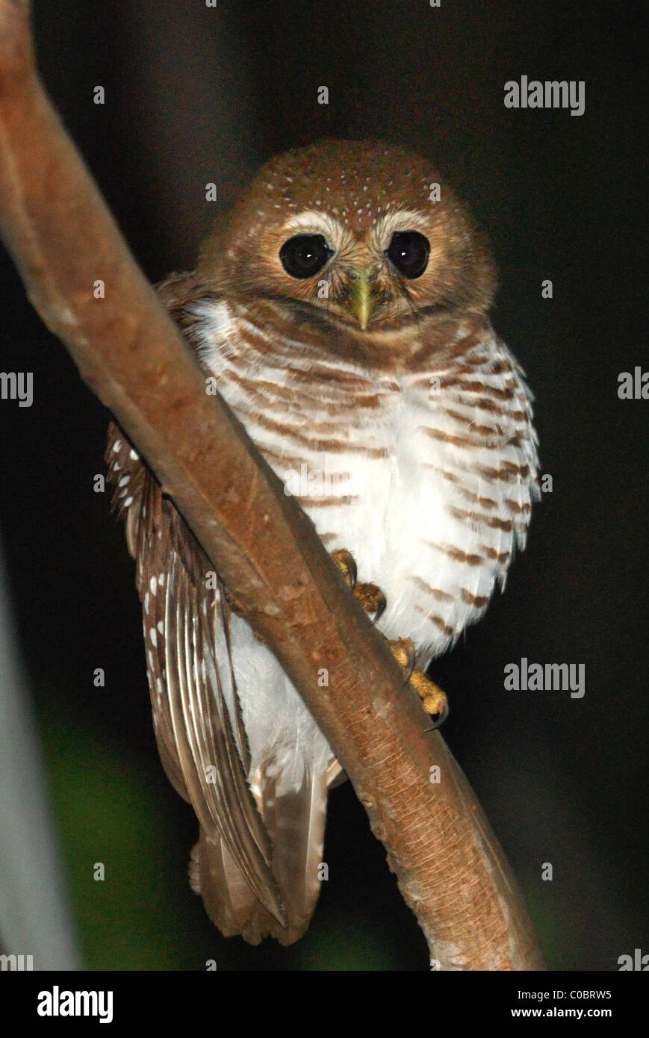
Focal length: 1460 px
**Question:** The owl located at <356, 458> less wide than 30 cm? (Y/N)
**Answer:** Y

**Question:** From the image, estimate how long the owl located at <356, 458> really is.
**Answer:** 25.0 cm end to end.

